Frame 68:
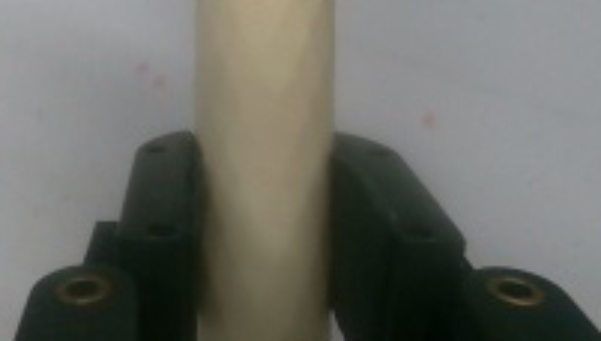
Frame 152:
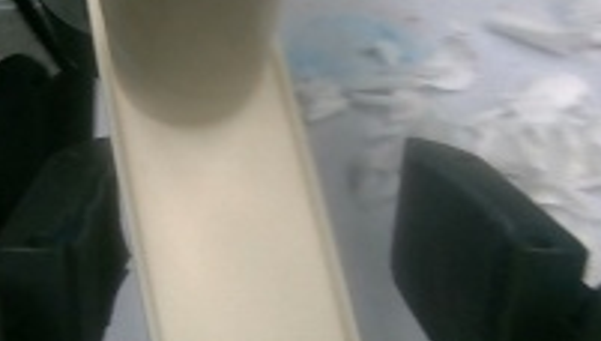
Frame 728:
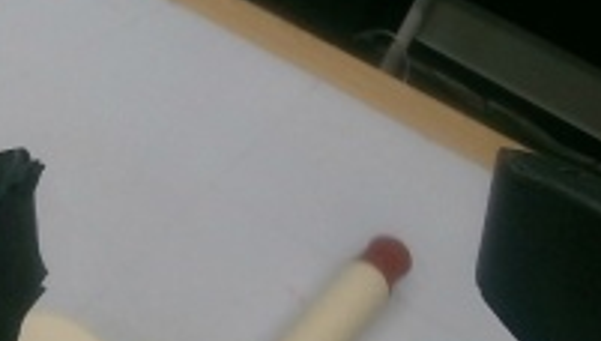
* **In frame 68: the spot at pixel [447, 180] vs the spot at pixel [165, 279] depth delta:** 9.3 centimetres
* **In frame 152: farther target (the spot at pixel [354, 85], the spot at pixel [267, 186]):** The spot at pixel [354, 85]
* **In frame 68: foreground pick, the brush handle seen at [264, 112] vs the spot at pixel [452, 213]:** The brush handle seen at [264, 112]
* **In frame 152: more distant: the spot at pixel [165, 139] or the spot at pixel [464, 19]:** The spot at pixel [464, 19]
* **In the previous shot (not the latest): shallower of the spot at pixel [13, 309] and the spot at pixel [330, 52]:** The spot at pixel [13, 309]
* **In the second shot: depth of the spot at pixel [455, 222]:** 9.2 centimetres
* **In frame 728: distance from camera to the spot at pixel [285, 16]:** 196.7 centimetres
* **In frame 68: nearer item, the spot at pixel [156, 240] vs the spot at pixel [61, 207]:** The spot at pixel [156, 240]
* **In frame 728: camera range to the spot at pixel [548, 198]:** 8.9 centimetres
